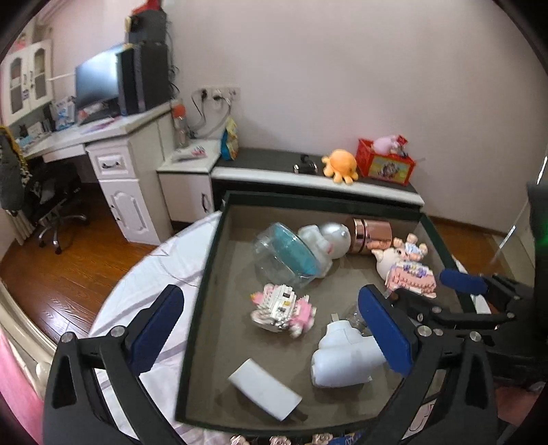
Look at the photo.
The camera's distance to the rose-gold canister at column 372, row 234 is greater than its distance to the surface at column 422, row 291 by 8.1 centimeters.
The z-distance from the camera to the teal lid at column 284, row 255 is 19.0 centimeters.
Of the dark-rimmed box at column 212, row 260 and the surface at column 359, row 138, the shallower in depth is the dark-rimmed box at column 212, row 260.
The depth of the surface at column 179, row 173 is 95.1 centimeters.
Looking through the camera, the pink block model at column 411, row 277 is about 15.6 centimeters away.
Along the camera's viewing axis, the surface at column 194, row 373 is 11.6 centimeters out.
Weighing the white block at column 264, row 387 against the surface at column 93, row 214 for camera distance, the nearer is the white block at column 264, row 387.
